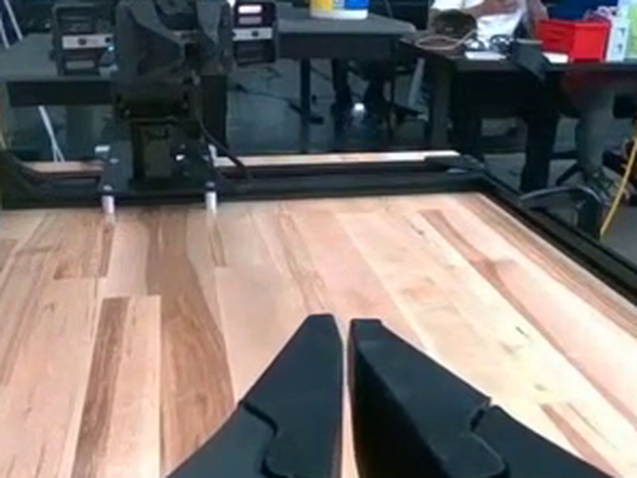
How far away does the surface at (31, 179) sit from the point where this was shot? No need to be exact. 72 cm
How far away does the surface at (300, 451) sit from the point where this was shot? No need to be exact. 7 cm
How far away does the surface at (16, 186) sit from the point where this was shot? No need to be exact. 71 cm
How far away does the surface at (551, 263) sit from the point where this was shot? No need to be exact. 62 cm
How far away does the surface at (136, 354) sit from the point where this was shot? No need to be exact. 45 cm
